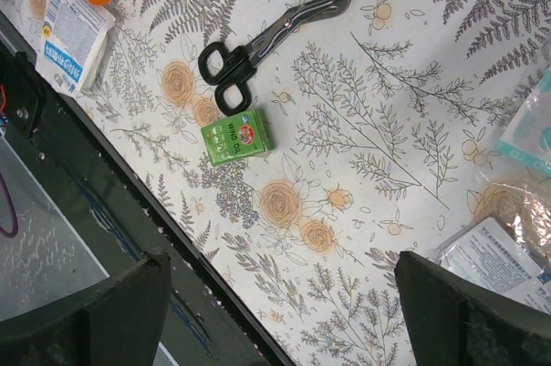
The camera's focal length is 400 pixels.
### gripper right or left of the small green box near (235,137)?
(A) right (B) left
A

### The scissors near (260,42) needs to end up where the small green box near (235,137) is; how far left/right, up/down and forward/back should it go by the camera's axes?
(A) 2 centimetres left, 7 centimetres down, 2 centimetres forward (B) 2 centimetres right, 7 centimetres down, 2 centimetres forward (C) 2 centimetres right, 7 centimetres up, 2 centimetres forward (D) 2 centimetres left, 7 centimetres up, 2 centimetres forward
A

